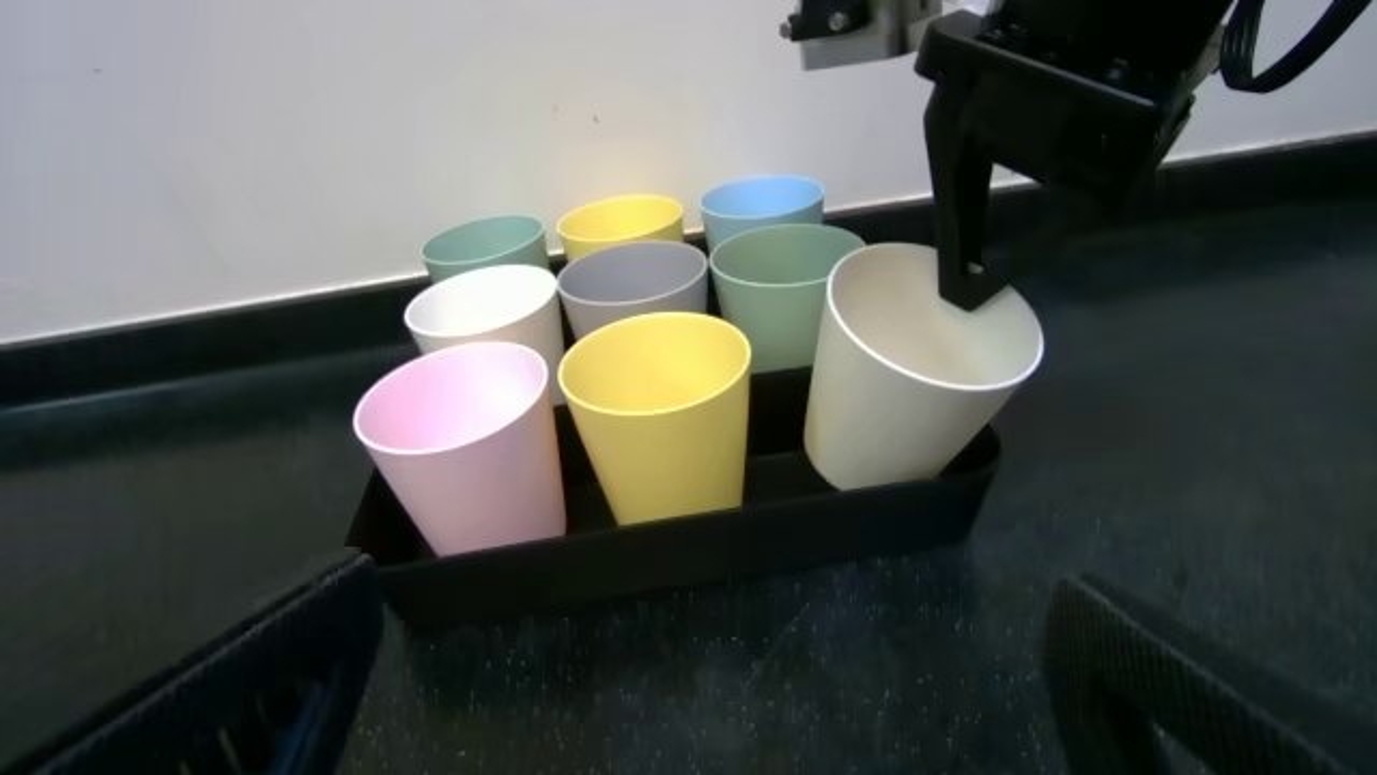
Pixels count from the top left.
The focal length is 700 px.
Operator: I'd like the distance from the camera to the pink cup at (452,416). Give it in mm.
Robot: 298 millimeters.
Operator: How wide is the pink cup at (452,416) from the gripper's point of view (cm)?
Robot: 6.4 centimeters.
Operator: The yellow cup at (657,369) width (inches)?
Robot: 2.5 inches.
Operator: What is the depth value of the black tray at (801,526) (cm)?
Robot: 27.3 centimeters.
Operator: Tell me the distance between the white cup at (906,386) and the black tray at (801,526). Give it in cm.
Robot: 7.3 centimeters.
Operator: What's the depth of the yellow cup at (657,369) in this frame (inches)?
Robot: 11.9 inches.
